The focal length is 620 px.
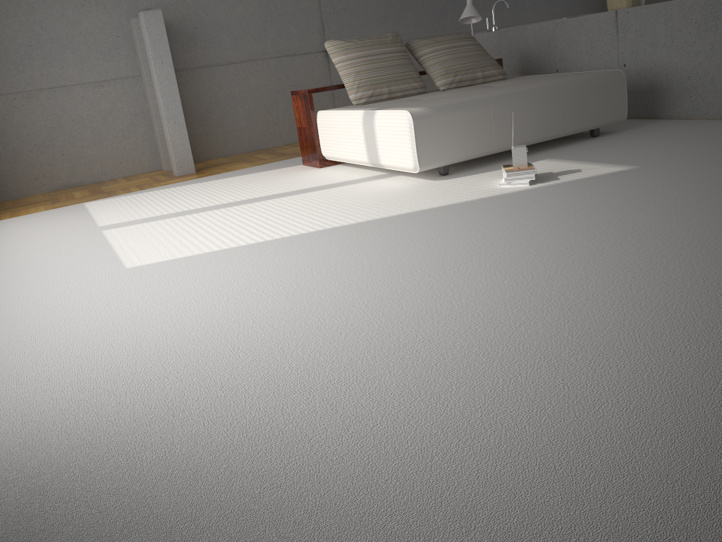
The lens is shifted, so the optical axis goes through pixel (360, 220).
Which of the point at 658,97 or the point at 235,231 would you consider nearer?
the point at 235,231

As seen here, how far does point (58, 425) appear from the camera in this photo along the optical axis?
1.80m

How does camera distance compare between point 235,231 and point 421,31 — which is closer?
point 235,231

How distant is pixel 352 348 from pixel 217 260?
4.69 ft

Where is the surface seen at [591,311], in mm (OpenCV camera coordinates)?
(749, 293, 2022)

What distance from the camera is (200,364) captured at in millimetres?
2059

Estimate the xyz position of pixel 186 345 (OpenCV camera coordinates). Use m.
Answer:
(-0.62, 0.44, 2.23)

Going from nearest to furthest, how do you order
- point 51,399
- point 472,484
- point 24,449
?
point 472,484
point 24,449
point 51,399

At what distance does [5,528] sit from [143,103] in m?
6.38

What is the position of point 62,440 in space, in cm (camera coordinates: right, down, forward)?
(-82, 60, 171)

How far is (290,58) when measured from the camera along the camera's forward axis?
26.0ft

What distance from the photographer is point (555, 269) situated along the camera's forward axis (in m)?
2.43

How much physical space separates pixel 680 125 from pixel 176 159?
4.78 meters

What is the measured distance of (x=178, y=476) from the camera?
1.48m

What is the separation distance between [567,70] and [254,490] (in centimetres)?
604

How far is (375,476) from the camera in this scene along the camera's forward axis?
1.38m

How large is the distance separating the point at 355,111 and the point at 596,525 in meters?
4.10

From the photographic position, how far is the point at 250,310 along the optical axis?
248cm

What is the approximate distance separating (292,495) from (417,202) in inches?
105

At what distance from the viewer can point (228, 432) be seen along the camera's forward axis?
1633mm

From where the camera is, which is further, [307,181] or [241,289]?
[307,181]

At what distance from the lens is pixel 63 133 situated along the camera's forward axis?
685 cm

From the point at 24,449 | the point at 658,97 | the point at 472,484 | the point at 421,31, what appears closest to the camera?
the point at 472,484
